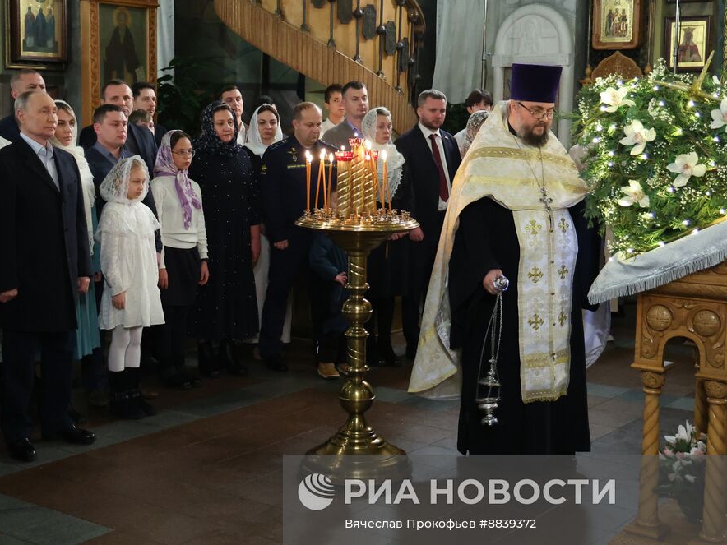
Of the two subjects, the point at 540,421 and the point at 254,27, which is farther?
the point at 254,27

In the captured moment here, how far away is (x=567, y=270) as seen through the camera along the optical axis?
4.85 meters

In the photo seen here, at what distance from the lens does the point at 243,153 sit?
6.88m

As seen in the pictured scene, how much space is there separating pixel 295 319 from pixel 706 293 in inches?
183

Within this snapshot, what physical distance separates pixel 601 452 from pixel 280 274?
2433 mm

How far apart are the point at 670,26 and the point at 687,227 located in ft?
30.7

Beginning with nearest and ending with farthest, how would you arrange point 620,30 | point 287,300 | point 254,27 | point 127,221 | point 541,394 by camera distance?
point 541,394
point 127,221
point 287,300
point 254,27
point 620,30

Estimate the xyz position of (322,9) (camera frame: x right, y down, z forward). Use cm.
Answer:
(-39, -251, 1055)

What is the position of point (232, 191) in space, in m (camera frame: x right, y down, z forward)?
(-0.80, -0.50, 6.76)

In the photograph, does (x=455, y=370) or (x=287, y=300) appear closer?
(x=455, y=370)

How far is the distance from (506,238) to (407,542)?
138 cm

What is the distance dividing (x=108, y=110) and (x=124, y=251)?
2.66ft

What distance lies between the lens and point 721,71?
4.13 m

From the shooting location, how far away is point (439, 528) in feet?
14.4

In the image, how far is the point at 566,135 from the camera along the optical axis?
12719mm

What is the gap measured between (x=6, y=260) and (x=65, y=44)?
18.5 ft

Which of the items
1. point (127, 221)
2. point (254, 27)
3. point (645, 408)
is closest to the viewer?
point (645, 408)

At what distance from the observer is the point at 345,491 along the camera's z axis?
15.6ft

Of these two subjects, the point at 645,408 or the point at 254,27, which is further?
the point at 254,27

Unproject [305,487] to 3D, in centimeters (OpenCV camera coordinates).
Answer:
(-25, 91, 473)

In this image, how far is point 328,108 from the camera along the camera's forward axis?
28.4ft

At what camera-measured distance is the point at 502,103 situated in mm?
4899

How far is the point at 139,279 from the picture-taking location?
19.2 ft
